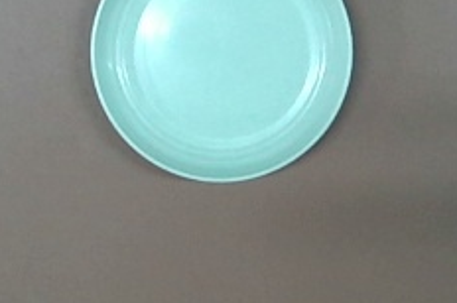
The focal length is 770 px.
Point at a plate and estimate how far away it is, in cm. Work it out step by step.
Position in the image: (221, 30)
Edge pixels: (91, 52), (351, 52)
Apparent size = 351 - 91 = 260 px
Real size ≈ 20.0 cm
Depth = focal length · real size / apparent size = 770 · 20.0 / 260 = 59.2 cm
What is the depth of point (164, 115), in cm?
61.0
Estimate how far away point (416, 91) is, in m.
0.608
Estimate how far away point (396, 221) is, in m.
0.616
